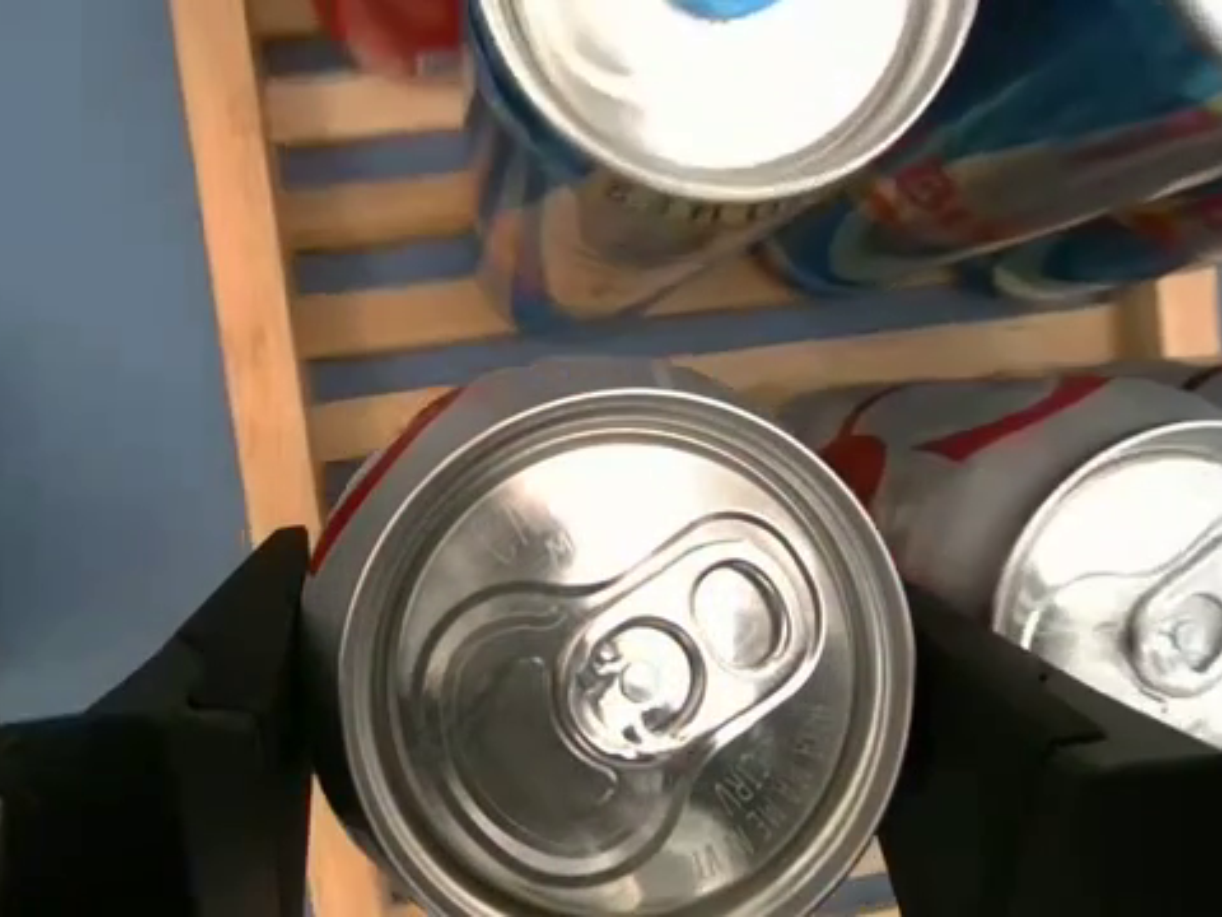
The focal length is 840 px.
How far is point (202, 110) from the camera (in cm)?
19.4
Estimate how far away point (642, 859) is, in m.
0.08
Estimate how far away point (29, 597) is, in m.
0.21
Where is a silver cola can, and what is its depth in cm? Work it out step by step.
Location: (612, 640)
Edges: (306, 639), (910, 639)
Apparent size = 910 - 306 = 604 px
Real size: about 5.6 cm
Distance from the camera = focal length * real size / apparent size = 840 * 5.6 / 604 = 7.8 cm
